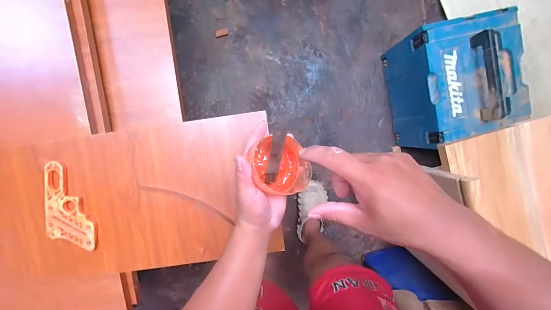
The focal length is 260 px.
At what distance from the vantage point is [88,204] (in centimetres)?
54.0

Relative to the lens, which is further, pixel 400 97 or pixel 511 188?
pixel 400 97

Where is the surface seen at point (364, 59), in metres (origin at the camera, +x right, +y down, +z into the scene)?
(0.387, -0.416, 1.138)

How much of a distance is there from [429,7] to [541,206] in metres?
0.871

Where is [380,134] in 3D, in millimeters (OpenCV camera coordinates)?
(471, -93, 1168)

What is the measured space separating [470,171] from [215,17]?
108.0 cm

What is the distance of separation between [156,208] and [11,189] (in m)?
0.304

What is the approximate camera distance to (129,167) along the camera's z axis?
534 millimetres

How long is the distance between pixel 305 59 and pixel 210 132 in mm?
746

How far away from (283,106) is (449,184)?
707mm

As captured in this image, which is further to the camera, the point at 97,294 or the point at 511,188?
the point at 511,188

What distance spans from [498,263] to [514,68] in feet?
3.002

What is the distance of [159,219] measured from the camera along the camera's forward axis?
1.799 feet

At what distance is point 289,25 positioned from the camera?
1111 mm

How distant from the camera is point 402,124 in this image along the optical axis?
3.574 feet

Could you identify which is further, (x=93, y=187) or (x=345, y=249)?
(x=345, y=249)

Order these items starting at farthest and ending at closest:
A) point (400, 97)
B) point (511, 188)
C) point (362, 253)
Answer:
point (362, 253) > point (400, 97) > point (511, 188)

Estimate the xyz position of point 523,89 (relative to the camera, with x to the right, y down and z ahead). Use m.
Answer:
(0.774, -0.205, 0.815)

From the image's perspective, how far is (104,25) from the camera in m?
0.584

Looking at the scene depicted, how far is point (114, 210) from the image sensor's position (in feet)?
1.774

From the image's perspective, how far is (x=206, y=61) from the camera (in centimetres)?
113.6

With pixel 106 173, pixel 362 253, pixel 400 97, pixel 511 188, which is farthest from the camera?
pixel 362 253

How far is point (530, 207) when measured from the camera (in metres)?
0.716
